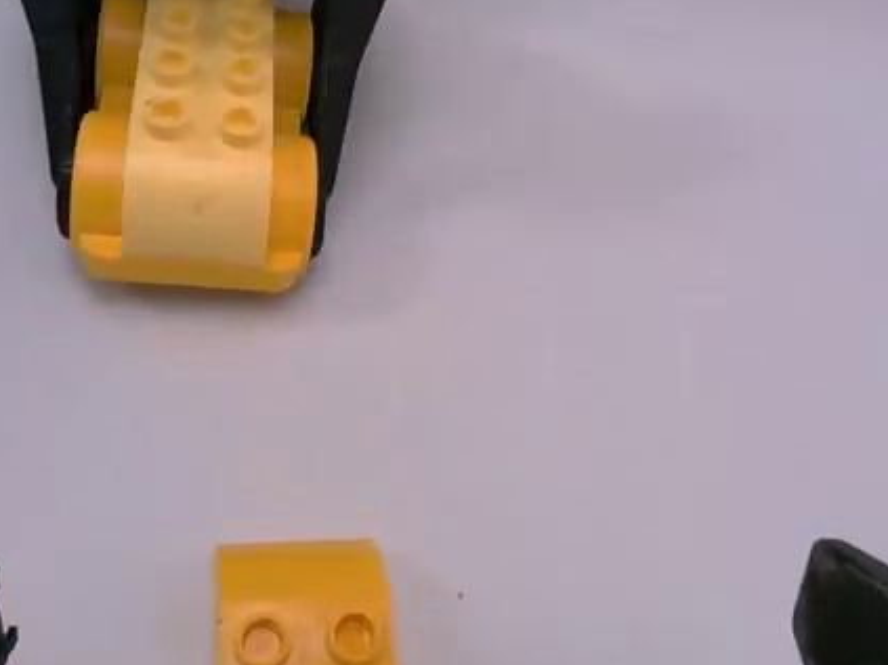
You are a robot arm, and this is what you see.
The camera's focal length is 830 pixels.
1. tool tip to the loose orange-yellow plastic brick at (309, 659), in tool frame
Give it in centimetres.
left 2 centimeters, down 5 centimeters, forward 3 centimeters
